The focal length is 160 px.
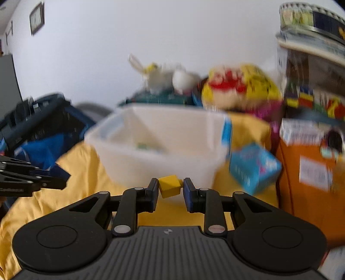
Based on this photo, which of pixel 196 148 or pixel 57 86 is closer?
pixel 196 148

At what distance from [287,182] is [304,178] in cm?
7.2

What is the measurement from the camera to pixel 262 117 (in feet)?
1.45

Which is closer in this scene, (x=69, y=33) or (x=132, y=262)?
(x=132, y=262)

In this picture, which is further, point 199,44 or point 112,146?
point 199,44

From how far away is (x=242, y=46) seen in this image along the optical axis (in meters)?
0.52

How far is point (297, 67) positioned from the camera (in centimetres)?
28.9

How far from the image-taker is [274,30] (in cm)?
41.2

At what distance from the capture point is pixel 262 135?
341 mm

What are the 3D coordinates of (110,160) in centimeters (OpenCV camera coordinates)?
(-12.3, 3.2, 31.0)

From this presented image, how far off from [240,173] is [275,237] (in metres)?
0.31

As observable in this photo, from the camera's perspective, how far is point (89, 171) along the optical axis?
39.1 cm

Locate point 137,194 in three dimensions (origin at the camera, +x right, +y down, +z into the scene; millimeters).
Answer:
(-21, 30, 93)

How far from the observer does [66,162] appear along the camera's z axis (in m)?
0.43

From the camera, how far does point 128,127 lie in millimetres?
419

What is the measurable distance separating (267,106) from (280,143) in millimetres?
116

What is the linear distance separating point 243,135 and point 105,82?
841 millimetres
